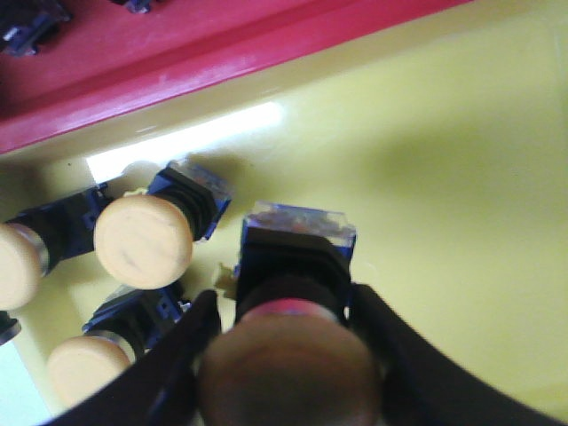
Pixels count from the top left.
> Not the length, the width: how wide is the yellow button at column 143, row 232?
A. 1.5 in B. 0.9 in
A
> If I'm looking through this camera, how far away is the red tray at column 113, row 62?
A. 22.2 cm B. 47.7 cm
A
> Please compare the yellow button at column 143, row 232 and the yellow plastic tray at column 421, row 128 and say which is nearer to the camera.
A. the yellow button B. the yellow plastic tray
A
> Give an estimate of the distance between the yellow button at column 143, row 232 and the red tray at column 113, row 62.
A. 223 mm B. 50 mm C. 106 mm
C
